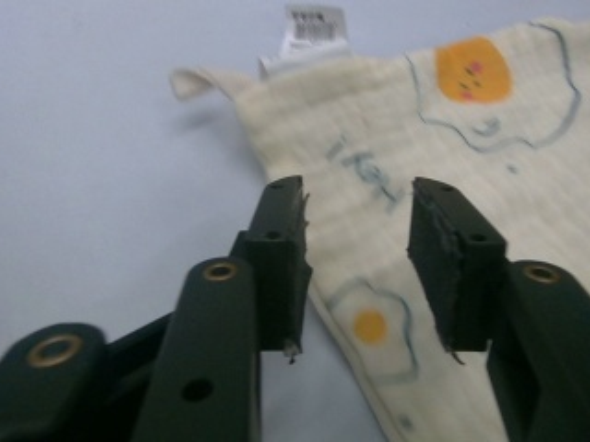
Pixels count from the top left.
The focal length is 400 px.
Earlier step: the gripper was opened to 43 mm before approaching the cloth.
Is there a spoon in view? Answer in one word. No
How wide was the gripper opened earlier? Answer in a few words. 43 mm
nearer the camera? point (515, 72) or point (491, 190) Between point (515, 72) and point (491, 190), the one that comes first in depth is point (491, 190).
Can you see whether the tag seen at (314, 23) or the cloth seen at (531, 139) is farther from the camera? Of the tag seen at (314, 23) and the cloth seen at (531, 139), the one with the larger depth is the tag.
Guess how far point (474, 157) is from the lens. No need to be exact. The scene depth at point (474, 157) is 15 cm.
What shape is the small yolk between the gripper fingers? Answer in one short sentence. It is round.
What's farther from the viewpoint: point (69, 63) or point (297, 409)? Between point (297, 409) and point (69, 63), the one that lies farther from the camera is point (69, 63).
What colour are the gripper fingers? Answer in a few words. Black or very dark
